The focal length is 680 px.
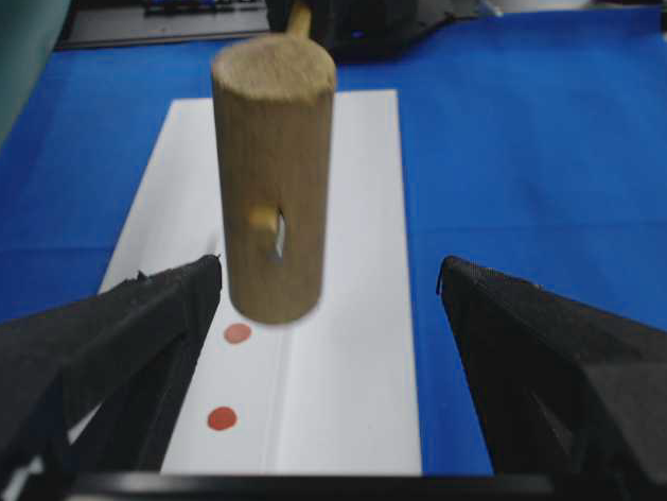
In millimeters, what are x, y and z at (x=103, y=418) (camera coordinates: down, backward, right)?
(33, -130, -45)

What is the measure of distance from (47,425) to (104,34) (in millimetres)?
811

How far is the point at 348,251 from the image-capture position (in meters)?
0.50

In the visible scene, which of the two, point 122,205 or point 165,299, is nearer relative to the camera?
point 165,299

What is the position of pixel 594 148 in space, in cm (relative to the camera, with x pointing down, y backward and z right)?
(-8.7, -57.7, 22.2)

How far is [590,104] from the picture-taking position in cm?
62.5

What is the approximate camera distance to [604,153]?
0.57 metres

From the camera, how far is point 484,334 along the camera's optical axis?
133mm

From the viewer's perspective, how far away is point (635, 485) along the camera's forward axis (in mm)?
84

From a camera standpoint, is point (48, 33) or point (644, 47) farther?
point (48, 33)

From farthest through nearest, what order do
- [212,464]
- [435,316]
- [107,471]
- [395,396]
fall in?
[435,316] > [395,396] > [212,464] > [107,471]

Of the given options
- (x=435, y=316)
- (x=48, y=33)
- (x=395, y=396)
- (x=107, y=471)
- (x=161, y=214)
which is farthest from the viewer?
(x=48, y=33)

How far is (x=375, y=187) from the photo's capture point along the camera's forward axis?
552 mm

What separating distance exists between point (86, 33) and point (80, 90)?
0.15 metres

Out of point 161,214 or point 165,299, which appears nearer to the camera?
point 165,299

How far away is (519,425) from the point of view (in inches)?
5.04

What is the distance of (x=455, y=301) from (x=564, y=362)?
58 mm

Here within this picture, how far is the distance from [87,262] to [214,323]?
5.60 inches

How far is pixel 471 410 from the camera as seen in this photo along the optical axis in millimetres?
396

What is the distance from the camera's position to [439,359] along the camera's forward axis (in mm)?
425

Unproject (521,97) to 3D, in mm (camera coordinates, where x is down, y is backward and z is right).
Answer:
(-146, -642, 178)

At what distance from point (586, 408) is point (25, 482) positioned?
7.3 centimetres

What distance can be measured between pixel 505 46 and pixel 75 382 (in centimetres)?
70.0
